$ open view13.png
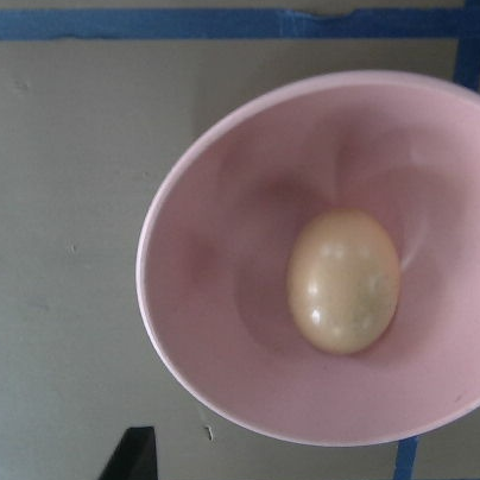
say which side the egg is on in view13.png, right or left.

right

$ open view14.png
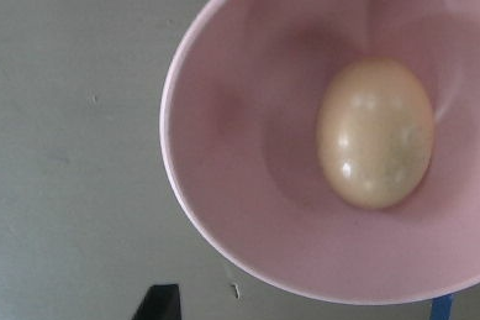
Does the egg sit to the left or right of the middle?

right

